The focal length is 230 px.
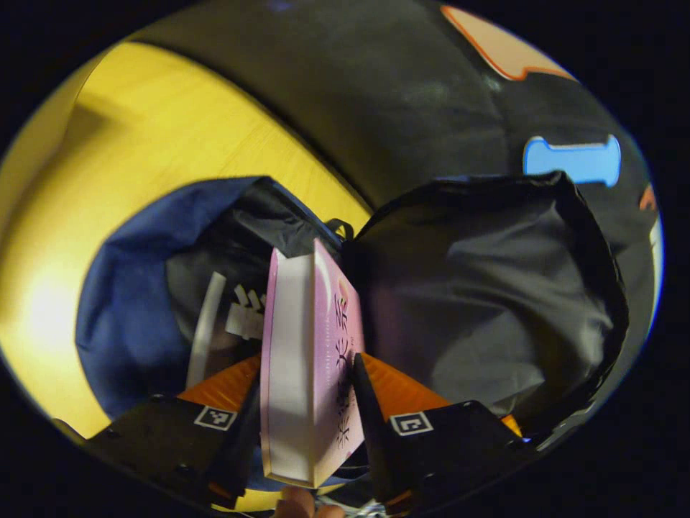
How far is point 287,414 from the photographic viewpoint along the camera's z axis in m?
0.079

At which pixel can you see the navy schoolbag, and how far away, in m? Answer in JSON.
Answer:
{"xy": [126, 302], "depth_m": 0.096}

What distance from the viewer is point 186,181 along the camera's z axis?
0.607ft

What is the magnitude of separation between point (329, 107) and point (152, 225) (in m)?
0.295

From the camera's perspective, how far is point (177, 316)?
0.126 m

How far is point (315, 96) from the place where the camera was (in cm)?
24.8

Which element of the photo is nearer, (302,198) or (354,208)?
(302,198)

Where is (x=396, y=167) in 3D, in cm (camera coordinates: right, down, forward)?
(9.3, -18.1, 36.8)

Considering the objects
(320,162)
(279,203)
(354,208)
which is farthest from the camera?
(354,208)

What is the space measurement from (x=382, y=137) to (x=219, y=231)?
287 mm

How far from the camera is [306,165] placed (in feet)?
1.142

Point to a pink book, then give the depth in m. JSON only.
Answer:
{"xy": [292, 309], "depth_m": 0.103}

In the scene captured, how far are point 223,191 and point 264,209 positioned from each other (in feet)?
0.157

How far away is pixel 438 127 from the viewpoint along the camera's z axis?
10.42 inches

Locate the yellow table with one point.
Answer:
(149, 129)

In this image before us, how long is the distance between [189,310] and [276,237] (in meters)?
0.102

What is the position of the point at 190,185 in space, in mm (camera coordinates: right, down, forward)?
(-96, -54, 114)

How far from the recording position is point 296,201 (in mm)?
197

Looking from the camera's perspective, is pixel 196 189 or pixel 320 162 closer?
pixel 196 189

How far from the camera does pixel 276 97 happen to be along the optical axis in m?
0.253
